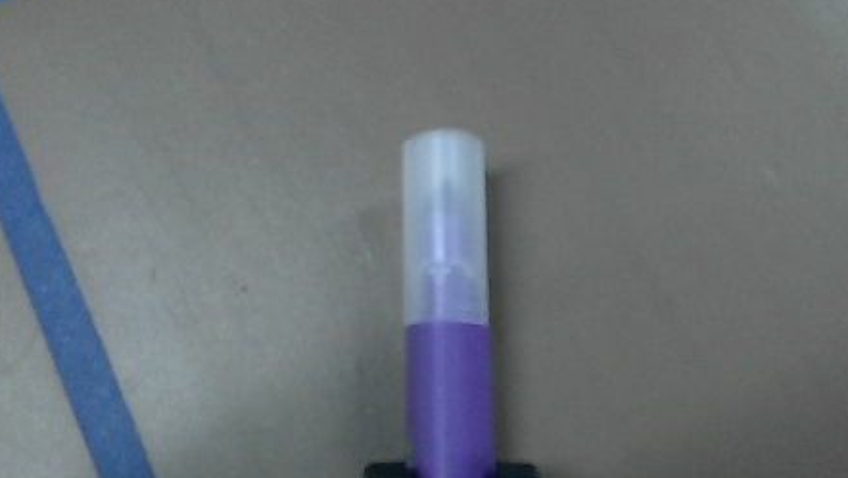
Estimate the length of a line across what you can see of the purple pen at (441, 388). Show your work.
Real size ~ 1.5 cm
Endpoints: (407, 389), (489, 387)
Size in pixels = sqrt((489 - 407)**2 + (389 - 387)**2) = 82 px
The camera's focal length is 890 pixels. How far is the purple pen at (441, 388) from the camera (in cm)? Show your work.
Distance = focal length * real size / size in pixels = 890 * 1.5 / 82 = 16.3 cm
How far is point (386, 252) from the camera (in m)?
0.184
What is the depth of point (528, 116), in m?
0.190
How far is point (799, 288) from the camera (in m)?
0.179
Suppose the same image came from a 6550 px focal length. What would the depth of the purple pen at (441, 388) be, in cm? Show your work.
Distance = focal length * real size / size in pixels = 6550 * 1.5 / 82 = 119.8 cm
